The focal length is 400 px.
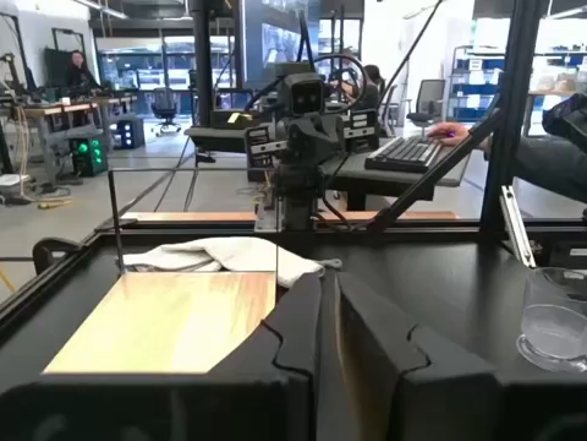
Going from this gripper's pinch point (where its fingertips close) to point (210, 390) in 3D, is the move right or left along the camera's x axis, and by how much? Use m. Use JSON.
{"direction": "left", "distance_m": 0.017}

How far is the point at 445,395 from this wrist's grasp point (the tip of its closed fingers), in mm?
64

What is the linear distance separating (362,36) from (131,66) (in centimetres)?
292.0

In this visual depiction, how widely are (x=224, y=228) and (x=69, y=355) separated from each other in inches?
17.73

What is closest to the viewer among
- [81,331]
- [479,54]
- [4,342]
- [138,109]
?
[81,331]

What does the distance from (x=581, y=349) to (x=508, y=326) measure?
7.8 centimetres

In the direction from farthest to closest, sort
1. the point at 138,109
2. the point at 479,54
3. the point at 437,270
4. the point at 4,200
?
the point at 138,109, the point at 479,54, the point at 4,200, the point at 437,270

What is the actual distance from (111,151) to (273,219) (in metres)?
4.910

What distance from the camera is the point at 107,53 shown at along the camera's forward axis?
16.153ft

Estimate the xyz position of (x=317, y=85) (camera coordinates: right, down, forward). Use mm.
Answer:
(31, -176, 518)

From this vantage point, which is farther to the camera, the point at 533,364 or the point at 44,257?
the point at 44,257

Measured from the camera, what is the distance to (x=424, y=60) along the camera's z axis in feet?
15.137

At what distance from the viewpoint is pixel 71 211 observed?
139.48 inches

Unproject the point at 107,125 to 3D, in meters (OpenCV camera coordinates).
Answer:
(-2.292, -1.165, 4.842)

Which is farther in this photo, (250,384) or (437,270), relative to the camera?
(437,270)

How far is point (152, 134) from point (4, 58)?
5.770ft

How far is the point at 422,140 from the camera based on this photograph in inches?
47.62

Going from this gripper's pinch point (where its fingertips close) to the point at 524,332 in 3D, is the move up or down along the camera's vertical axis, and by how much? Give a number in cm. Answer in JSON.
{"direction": "down", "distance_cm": 10.5}

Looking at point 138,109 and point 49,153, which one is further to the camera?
point 138,109

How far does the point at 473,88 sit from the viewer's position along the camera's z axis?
15.294ft

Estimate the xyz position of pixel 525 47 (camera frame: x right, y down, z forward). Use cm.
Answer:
(36.6, -27.3, 62.4)

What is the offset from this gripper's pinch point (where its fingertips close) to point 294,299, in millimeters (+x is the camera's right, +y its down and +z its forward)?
(-10, -3, -23)

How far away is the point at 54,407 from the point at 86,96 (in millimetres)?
5533

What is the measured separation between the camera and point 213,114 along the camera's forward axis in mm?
1195

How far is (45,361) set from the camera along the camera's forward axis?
1.363 ft

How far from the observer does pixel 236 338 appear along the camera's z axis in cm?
38.3

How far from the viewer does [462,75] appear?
4.636 m
